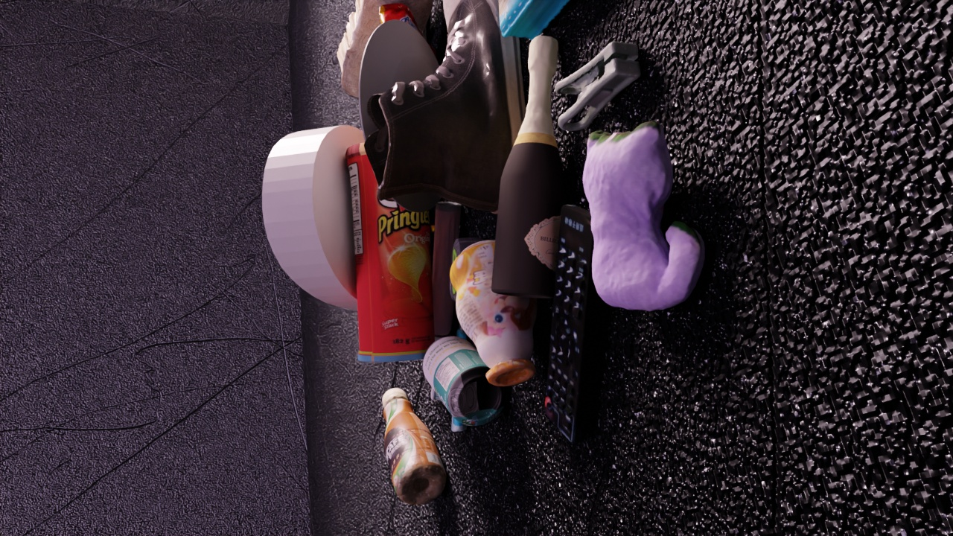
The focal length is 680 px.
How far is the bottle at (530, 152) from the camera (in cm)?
48.1
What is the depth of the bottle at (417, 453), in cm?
81.8
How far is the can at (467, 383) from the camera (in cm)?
62.0
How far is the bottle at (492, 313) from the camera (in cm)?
52.1
